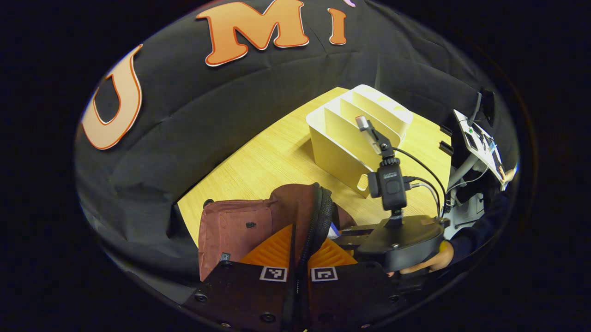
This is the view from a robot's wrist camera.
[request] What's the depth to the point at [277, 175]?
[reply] I'd say 477 mm.
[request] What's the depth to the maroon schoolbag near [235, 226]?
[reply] I'd say 317 mm.
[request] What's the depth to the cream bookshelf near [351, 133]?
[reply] I'd say 374 mm.
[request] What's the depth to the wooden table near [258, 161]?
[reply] I'd say 520 mm.
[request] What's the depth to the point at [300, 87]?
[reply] I'd say 556 mm.
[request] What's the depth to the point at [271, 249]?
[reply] I'd say 98 mm.
